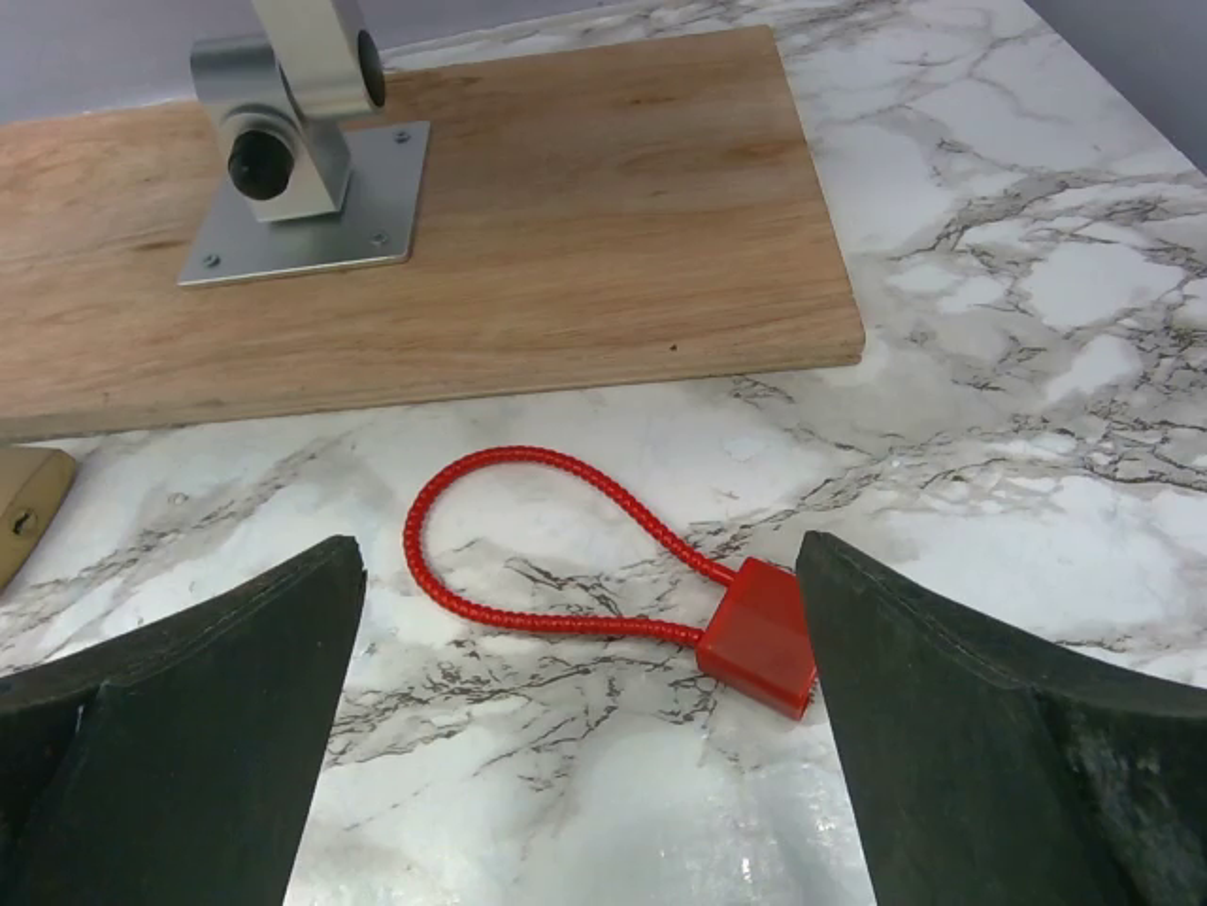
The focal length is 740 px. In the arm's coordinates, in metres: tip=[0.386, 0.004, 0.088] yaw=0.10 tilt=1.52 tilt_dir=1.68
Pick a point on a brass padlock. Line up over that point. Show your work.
Brass padlock: at (34, 472)
Going straight down, the gripper lands at: (618, 686)
Gap right in the picture ≈ -0.204 m
Gap up in the picture ≈ 0.078 m
Picture right, in the arm's axes = (cos(yaw), sin(yaw)) = (cos(0.10), sin(0.10)) = (0.995, 0.100)
Picture up, in the arm's axes = (-sin(yaw), cos(yaw)) = (-0.100, 0.995)
Move = gap right × picture right + gap up × picture up = -0.204 × (0.995, 0.100) + 0.078 × (-0.100, 0.995) = (-0.211, 0.057) m
Target = tip + move = (0.386, 0.004) + (-0.211, 0.057) = (0.175, 0.061) m
Distance to move = √((-0.211)² + 0.057²) = 0.219 m
Lined up before moving (within 0.02 m)? 0.219 ≥ 0.02, so no
